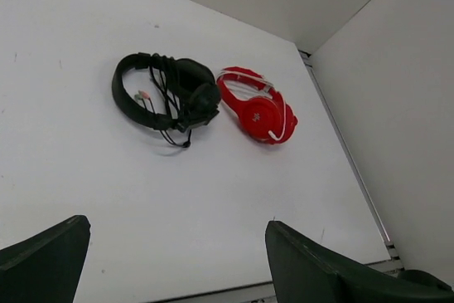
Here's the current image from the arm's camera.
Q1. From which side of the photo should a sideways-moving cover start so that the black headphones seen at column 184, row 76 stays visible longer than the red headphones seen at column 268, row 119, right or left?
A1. Right

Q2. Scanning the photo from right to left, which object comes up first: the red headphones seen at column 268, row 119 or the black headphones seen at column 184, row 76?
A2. The red headphones

